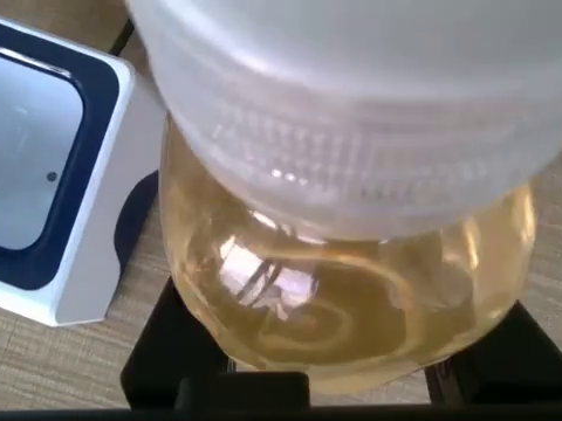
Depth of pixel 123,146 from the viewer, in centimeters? 15.8 cm.
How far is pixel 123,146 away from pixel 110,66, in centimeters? 3.2 cm.
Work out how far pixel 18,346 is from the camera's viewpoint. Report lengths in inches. 6.9 in.
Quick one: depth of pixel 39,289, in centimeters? 13.8 cm.
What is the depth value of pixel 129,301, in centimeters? 17.8 cm.
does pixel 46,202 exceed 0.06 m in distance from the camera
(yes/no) Yes.
